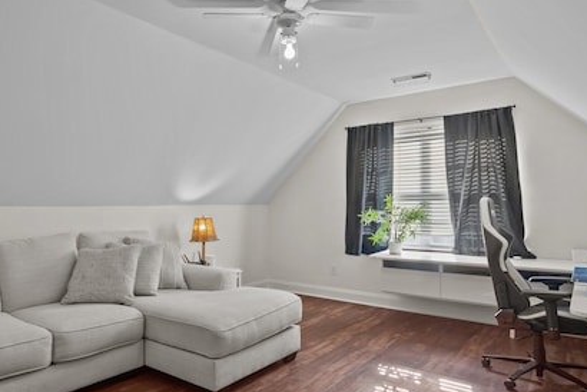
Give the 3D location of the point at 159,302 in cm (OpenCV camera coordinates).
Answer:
(-98, 78, 305)

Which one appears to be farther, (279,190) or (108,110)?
(279,190)

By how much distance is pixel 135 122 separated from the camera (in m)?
3.49

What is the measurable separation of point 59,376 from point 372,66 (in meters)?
3.45

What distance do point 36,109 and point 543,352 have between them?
3915 mm

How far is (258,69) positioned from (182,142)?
98 centimetres

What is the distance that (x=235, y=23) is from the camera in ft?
9.54

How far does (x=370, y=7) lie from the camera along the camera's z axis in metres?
2.78

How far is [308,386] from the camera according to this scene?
2.91 m

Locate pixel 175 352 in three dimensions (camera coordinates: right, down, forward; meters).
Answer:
(-0.79, 1.04, 2.79)

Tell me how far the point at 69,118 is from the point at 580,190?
14.7 ft

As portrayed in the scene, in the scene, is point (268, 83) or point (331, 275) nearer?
point (268, 83)

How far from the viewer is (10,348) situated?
2.18m

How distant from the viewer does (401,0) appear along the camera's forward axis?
2711mm

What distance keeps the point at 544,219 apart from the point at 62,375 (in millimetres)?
4323

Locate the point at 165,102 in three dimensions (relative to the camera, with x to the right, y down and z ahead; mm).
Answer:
(-1085, -787, 3530)

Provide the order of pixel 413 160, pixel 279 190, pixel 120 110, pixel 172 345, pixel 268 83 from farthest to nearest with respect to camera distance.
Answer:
1. pixel 279 190
2. pixel 413 160
3. pixel 268 83
4. pixel 120 110
5. pixel 172 345

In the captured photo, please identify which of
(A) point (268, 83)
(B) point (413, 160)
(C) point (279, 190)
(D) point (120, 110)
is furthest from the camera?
(C) point (279, 190)

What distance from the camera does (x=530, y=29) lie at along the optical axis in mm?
2612

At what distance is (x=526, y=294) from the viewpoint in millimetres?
3103

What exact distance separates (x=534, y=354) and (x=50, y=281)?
3561mm

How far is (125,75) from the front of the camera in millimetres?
3095
